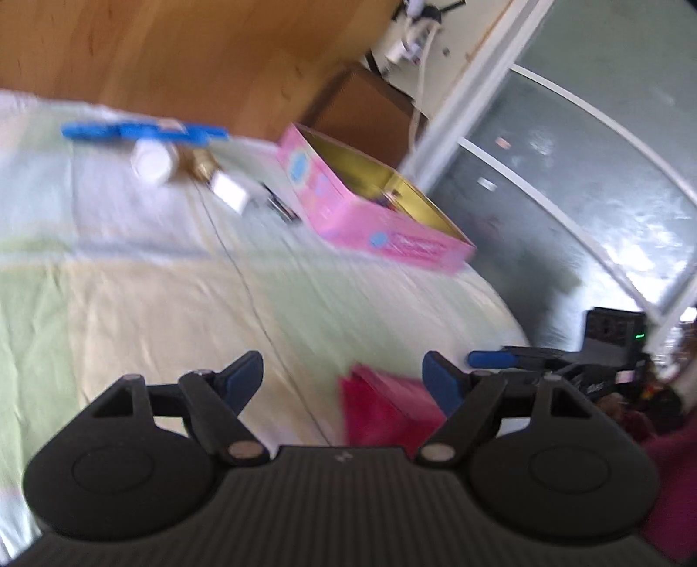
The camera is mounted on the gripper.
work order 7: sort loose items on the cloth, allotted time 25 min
For this image, determine the depth of the wooden headboard at (174, 57).
Answer:
14.1 inches.
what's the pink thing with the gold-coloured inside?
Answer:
an open box
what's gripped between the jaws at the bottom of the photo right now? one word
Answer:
nothing
Depth estimate for the white bottle at (153, 162), please.
Answer:
9.9 inches.
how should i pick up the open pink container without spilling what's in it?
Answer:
keep it level and grip gently
Distance between the white bottle at (153, 162) and the brown cabinet at (366, 109) please
Answer:
20.4 inches.
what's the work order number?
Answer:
work order 7
